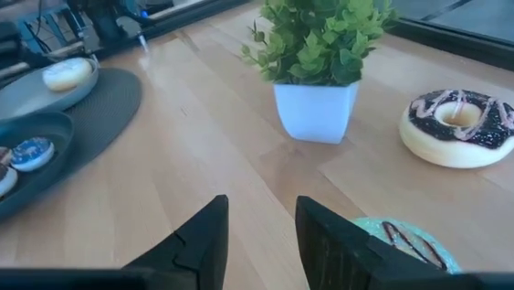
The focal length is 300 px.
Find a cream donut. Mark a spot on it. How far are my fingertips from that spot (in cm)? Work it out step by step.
Where the fingertips would meet: at (265, 214), depth ≈ 10.9 cm
Cream donut: at (67, 73), depth ≈ 50.2 cm
Forward = object depth − fingertip depth = 50.2 − 10.9 = 39.3 cm
Right of the fingertips ≈ -30.0 cm
Down from the fingertips ≈ -17.2 cm
Distance = √(forward² + right² + down²) = √(39.3² + (-30.0)² + (-17.2)²) = 52.3 cm
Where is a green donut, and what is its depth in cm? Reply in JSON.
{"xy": [411, 241], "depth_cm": 17.2}
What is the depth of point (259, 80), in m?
0.402
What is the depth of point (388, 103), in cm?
31.0
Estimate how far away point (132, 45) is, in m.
0.620
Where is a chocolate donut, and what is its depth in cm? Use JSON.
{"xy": [458, 123], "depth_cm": 24.2}
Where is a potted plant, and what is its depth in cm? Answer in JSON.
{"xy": [319, 55], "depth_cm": 21.2}
